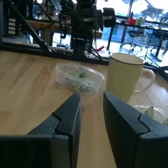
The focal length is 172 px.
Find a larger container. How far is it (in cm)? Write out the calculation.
Pixel: (80, 77)
Opposite edges: (55, 68), (99, 86)
Size in the image = sqrt((99 - 55)**2 + (86 - 68)**2) = 48 px
Physical size ~ 14.4 cm
Depth = focal length * physical size / size in the image = 172 * 14.4 / 48 = 51.6 cm
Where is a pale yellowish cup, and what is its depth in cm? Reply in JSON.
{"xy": [126, 78], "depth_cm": 44.5}
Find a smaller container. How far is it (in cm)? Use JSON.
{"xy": [156, 114], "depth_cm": 34.2}
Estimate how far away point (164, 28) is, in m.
4.18
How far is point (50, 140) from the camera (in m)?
0.04
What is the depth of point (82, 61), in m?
0.76
